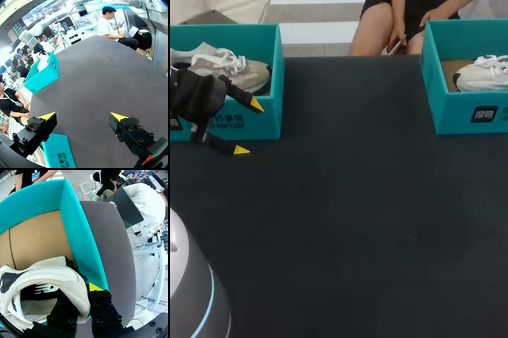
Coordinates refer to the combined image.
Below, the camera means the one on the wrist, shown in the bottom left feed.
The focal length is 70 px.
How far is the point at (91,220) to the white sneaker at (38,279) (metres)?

The actual distance between the point at (91,220) and the white sneaker at (38,279) is close to 0.279 metres.

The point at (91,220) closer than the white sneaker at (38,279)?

Nope.

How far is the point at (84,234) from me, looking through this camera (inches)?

From where the picture was taken, the point at (84,234) is about 4.7 inches away.

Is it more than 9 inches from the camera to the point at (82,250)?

Nope.

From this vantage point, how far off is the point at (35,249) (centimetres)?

From the lens, the point at (35,249) is about 19.4 centimetres away.

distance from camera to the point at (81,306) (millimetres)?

From where the picture was taken, the point at (81,306) is about 60 millimetres away.

